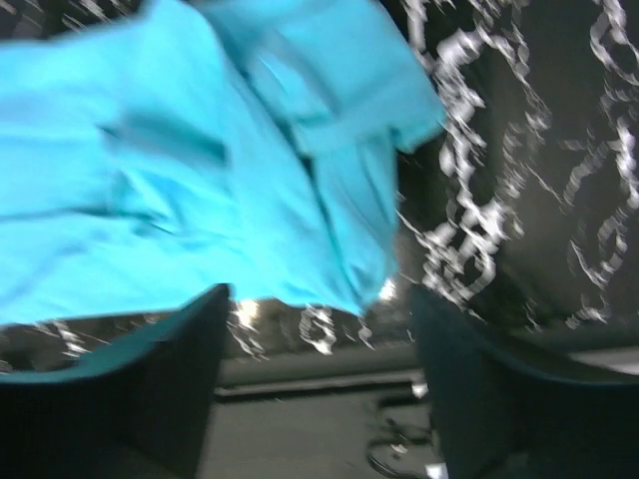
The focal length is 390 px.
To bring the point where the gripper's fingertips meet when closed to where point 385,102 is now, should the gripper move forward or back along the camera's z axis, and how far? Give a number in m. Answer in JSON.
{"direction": "forward", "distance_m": 0.079}

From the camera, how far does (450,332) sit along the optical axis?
0.106m

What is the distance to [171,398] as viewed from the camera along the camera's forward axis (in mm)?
94

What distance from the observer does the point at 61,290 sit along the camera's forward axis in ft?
1.027

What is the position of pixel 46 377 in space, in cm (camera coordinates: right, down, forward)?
(-4.6, 2.2, 6.4)

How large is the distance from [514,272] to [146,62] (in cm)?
28.5

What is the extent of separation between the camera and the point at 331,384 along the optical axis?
33.4 cm

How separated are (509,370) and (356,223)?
0.184 m

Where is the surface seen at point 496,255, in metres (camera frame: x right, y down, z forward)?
(0.127, 0.009, 0.286)

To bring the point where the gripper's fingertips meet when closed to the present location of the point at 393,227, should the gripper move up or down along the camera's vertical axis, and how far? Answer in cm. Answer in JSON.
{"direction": "up", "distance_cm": 3.1}

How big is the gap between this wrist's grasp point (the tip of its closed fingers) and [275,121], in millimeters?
129

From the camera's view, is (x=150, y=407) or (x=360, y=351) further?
(x=360, y=351)

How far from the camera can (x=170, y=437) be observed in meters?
0.094

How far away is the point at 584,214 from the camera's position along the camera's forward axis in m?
0.271

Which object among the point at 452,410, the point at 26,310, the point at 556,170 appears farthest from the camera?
the point at 26,310

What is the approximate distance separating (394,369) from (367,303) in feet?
0.217

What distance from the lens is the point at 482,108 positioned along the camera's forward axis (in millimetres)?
253

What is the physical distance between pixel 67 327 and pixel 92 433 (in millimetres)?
333

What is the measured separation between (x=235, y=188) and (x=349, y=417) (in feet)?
0.740

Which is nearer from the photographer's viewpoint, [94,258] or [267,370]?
[94,258]

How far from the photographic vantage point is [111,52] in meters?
0.250

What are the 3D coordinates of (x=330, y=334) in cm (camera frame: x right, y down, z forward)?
(0.6, 7.4, 31.8)

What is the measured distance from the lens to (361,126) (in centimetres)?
23.4

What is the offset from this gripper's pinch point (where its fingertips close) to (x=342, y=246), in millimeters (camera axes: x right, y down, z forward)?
(15, -17, 107)

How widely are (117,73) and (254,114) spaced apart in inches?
4.13

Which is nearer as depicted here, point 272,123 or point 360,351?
point 272,123

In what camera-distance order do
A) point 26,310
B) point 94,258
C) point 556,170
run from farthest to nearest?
point 26,310 > point 94,258 > point 556,170
